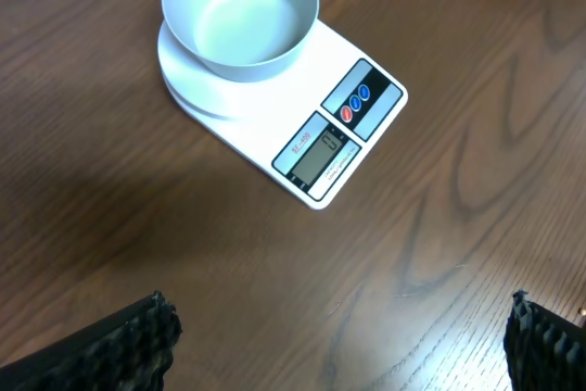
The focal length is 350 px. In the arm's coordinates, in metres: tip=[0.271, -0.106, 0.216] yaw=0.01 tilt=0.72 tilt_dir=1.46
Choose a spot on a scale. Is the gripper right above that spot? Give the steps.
Scale: pixel (304, 120)
Going straight down, the gripper lands at: (316, 298)
Error right in the picture ≈ -0.016 m
Error up in the picture ≈ 0.158 m
Picture right, in the arm's axes = (cos(yaw), sin(yaw)) = (cos(0.01), sin(0.01)) = (1.000, 0.010)
Picture up, in the arm's axes = (-sin(yaw), cos(yaw)) = (-0.010, 1.000)
Move = error right × picture right + error up × picture up = -0.016 × (1.000, 0.010) + 0.158 × (-0.010, 1.000) = (-0.018, 0.158) m
Target = tip + move = (0.271, -0.106) + (-0.018, 0.158) = (0.253, 0.052) m
Length of the move = √((-0.018)² + 0.158²) = 0.159 m
Lined up (within 0.02 m)? 0.159 ≥ 0.02, so no
